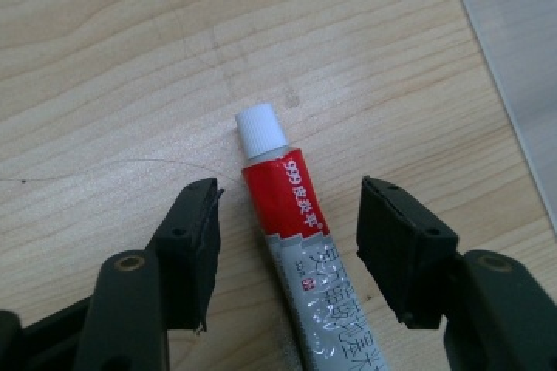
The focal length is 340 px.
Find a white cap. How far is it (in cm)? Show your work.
Position in the image: (259, 127)
Edge pixels: (252, 108), (267, 150)
Apparent size = sqrt((267 - 252)^2 + (150 - 108)^2) = 45 px
Actual size: about 1.5 cm
Depth = focal length * actual size / apparent size = 340 * 1.5 / 45 = 11.3 cm
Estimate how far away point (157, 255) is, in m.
0.070
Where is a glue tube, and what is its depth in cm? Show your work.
Position in the image: (339, 343)
Edge pixels: (272, 256), (328, 234)
Apparent size = sqrt((328 - 272)^2 + (256 - 234)^2) = 60 px
Actual size: about 2.0 cm
Depth = focal length * actual size / apparent size = 340 * 2.0 / 60 = 11.3 cm
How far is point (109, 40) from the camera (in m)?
0.126
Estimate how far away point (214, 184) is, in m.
0.107
